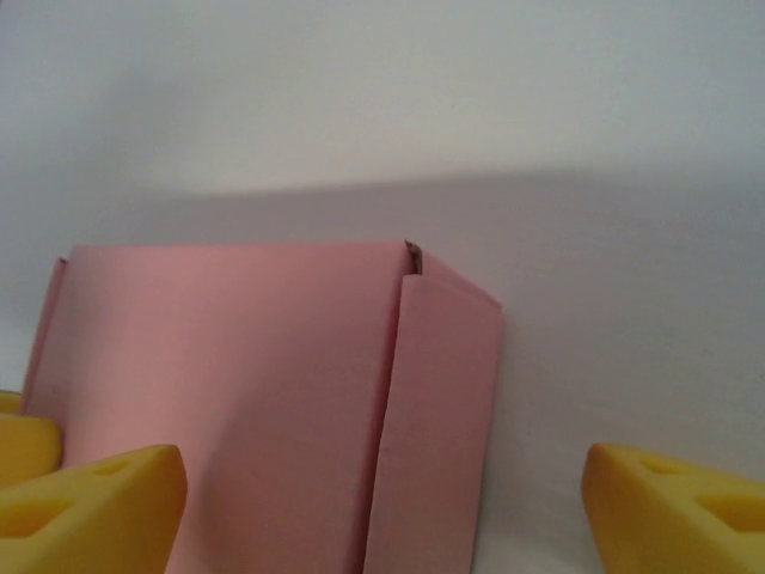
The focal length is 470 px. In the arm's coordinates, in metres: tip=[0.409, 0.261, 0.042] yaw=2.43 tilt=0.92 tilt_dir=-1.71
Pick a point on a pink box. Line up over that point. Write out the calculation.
Pink box: pixel (317, 377)
Where the gripper would land: (389, 464)
Error right in the picture ~ -0.004 m
Error up in the picture ~ 0.016 m
Picture right, in the arm's axes = (cos(yaw), sin(yaw)) = (cos(2.43), sin(2.43)) = (-0.757, 0.653)
Picture up, in the arm's axes = (-sin(yaw), cos(yaw)) = (-0.653, -0.757)
Move = error right * picture right + error up * picture up = -0.004 * (-0.757, 0.653) + 0.016 * (-0.653, -0.757) = (-0.007, -0.015) m
Target = tip + move = (0.409, 0.261) + (-0.007, -0.015) = (0.402, 0.246) m
Length of the move = sqrt((-0.007)**2 + (-0.015)**2) = 0.017 m
Lined up already (within 0.02 m)? 0.017 < 0.02, so yes
